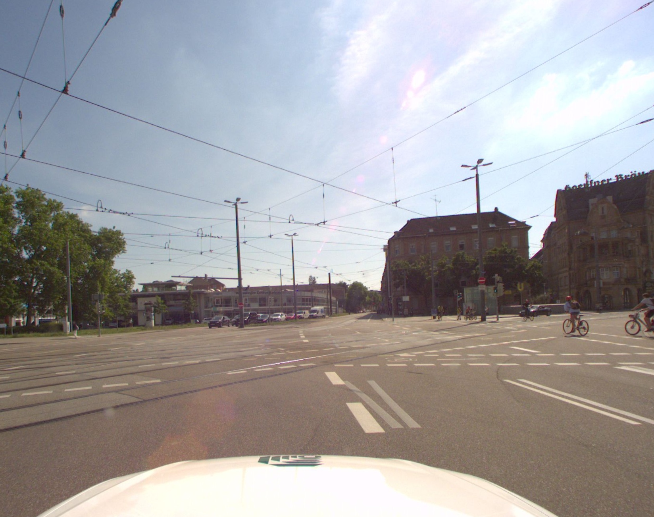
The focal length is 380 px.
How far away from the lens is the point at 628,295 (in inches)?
2922

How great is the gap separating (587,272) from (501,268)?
82.5 feet

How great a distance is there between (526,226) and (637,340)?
217 feet

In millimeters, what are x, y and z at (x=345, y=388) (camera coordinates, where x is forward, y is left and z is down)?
(7160, -321, 2447)

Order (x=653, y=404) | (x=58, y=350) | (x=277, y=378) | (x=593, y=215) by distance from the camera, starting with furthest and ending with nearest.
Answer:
(x=593, y=215)
(x=58, y=350)
(x=277, y=378)
(x=653, y=404)

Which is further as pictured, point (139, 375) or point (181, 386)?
point (139, 375)

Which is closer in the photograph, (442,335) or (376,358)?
(376,358)

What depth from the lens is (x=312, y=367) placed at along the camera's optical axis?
974 cm

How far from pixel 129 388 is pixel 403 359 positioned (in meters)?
7.26

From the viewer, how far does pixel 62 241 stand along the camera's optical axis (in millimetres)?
48716

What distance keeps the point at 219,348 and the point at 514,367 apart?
11.5m

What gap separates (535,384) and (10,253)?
53.2 meters

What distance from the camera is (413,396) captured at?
649 cm

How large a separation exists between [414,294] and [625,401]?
72818 mm

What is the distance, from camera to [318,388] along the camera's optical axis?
710 cm

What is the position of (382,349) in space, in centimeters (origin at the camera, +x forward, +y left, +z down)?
(1368, -191, 321)

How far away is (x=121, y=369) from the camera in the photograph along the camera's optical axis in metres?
10.2

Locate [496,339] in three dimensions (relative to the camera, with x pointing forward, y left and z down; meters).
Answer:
(16.70, -6.98, 3.41)

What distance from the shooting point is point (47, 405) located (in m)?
5.81

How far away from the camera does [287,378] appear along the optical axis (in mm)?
8134

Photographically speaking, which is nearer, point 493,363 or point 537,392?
point 537,392

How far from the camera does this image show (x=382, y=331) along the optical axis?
25842 mm

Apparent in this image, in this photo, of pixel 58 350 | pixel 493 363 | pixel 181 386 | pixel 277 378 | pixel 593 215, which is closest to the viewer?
pixel 181 386
